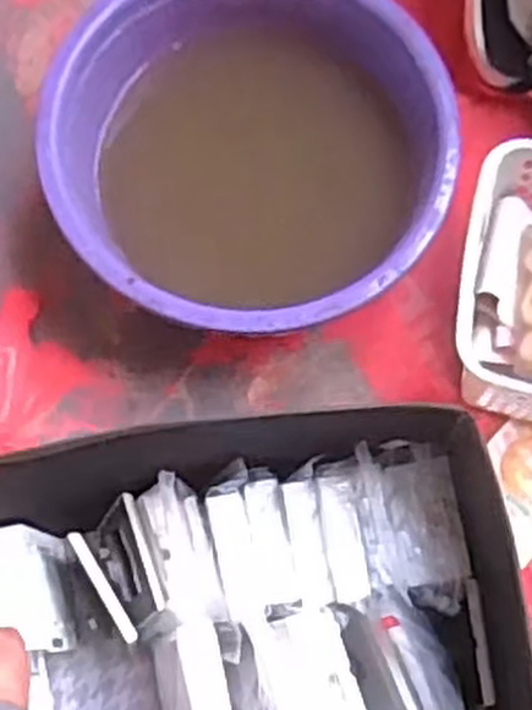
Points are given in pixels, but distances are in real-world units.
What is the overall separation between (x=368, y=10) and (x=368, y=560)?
409mm

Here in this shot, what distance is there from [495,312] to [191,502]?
27.4 cm

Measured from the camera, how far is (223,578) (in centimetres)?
62.7

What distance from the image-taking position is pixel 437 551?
623mm

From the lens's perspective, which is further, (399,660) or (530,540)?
(530,540)

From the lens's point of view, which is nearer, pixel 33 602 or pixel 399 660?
pixel 399 660

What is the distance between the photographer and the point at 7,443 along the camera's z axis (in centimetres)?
76.4

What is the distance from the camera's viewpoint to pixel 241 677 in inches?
23.82

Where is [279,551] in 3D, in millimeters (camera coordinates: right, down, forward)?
(9, 133, 632)

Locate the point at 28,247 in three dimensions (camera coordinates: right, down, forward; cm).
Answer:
(-19.1, -8.1, 82.6)

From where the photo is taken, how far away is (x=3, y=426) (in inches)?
30.20

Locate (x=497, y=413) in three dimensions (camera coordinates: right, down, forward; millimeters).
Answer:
(183, 47, 743)

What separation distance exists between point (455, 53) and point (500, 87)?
0.066 metres

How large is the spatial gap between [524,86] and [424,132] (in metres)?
0.133

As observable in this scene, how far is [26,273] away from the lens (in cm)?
81.6

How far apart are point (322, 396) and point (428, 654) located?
0.244 meters

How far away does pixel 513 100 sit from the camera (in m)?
0.832

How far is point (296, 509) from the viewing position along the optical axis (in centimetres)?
63.3

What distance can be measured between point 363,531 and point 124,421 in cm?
24.4

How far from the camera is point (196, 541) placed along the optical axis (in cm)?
64.4
